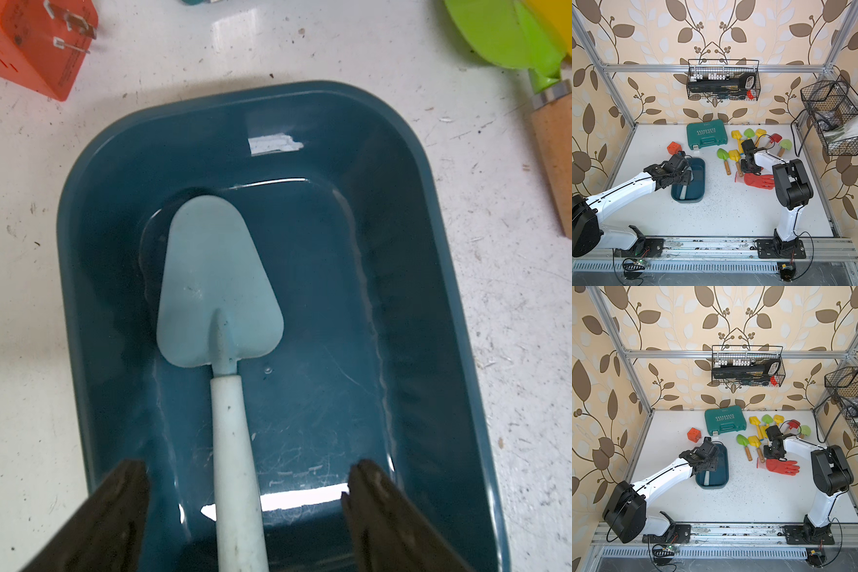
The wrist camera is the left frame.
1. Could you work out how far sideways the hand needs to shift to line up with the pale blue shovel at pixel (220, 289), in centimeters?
Should be 1.7 cm to the left.
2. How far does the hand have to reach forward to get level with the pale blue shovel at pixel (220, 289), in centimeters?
11.0 cm.
